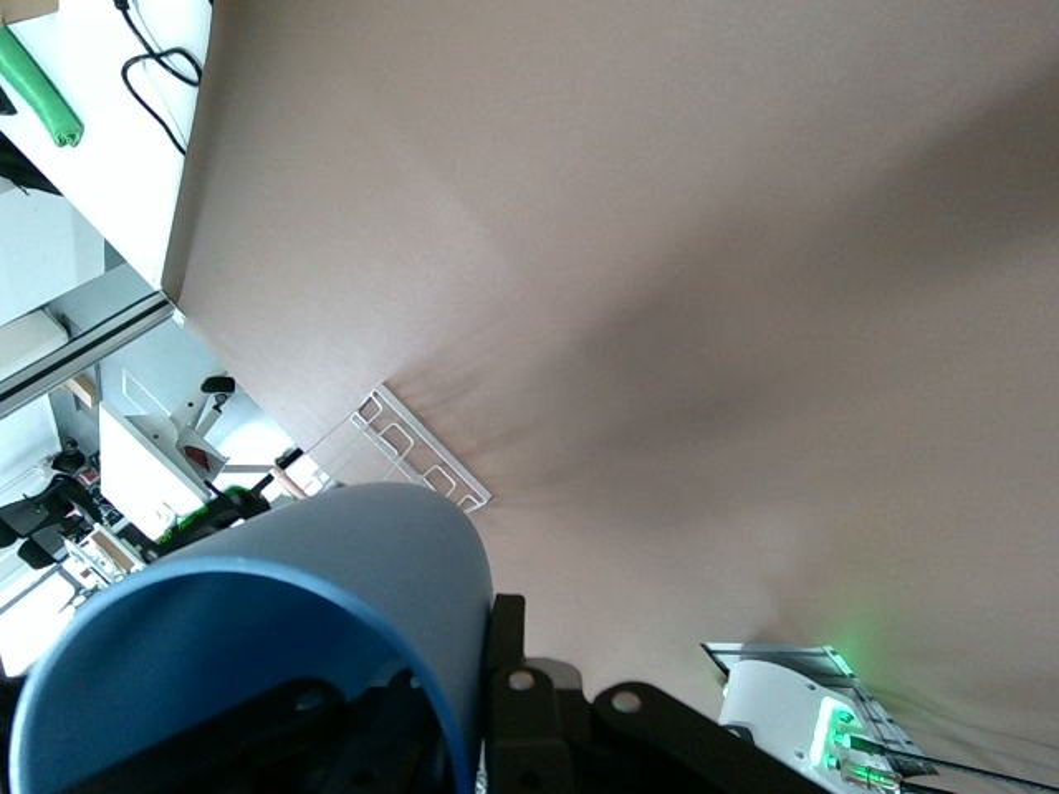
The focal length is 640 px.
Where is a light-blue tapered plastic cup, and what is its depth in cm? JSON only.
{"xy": [351, 586], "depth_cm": 10.5}
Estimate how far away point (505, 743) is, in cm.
9.4
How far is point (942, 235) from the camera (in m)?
0.392
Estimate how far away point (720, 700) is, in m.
0.925
